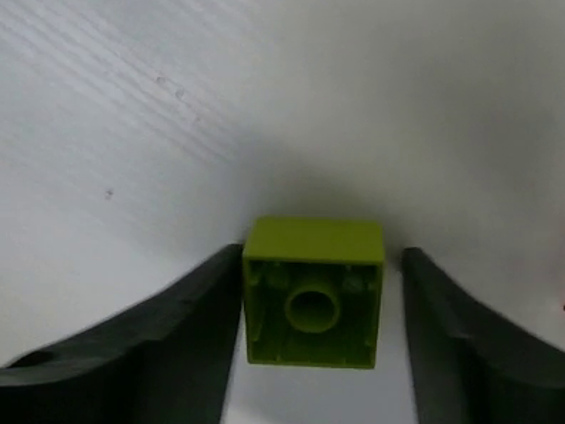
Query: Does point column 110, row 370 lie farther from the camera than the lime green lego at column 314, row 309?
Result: Nope
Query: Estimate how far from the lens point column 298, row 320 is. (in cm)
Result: Depth: 13.7 centimetres.
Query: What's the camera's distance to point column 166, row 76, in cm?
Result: About 13.4 centimetres.
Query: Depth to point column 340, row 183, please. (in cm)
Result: Roughly 14.0 centimetres.
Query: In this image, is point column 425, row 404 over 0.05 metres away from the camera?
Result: Yep
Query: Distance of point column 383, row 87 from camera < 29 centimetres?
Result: Yep
